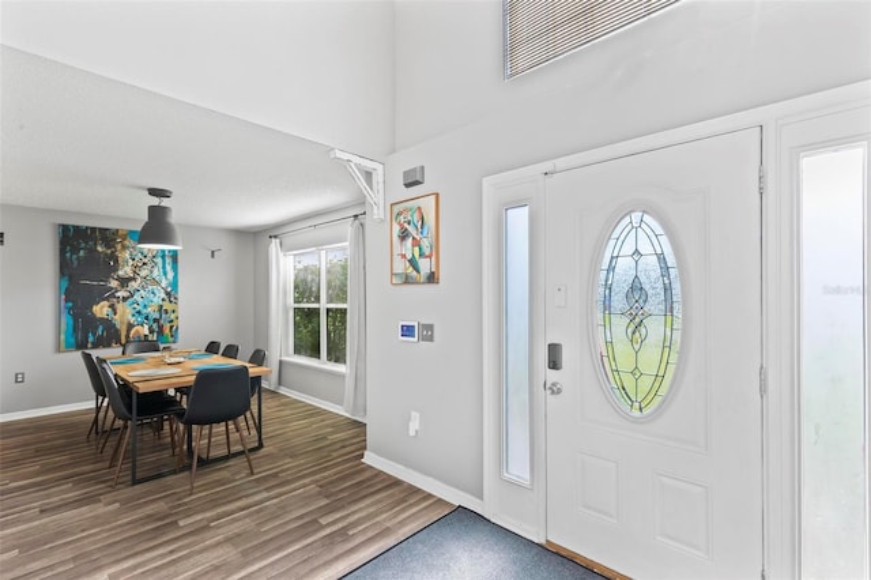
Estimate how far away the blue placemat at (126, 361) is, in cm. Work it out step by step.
Endpoints: (107, 362), (145, 359)
Real size ≈ 38.5 cm
Apparent size = √((145 - 107)² + (362 - 359)²) = 38 px
Focal length ≈ 400 px
Depth = focal length × real size / apparent size = 400 × 38.5 / 38 = 405.3 cm
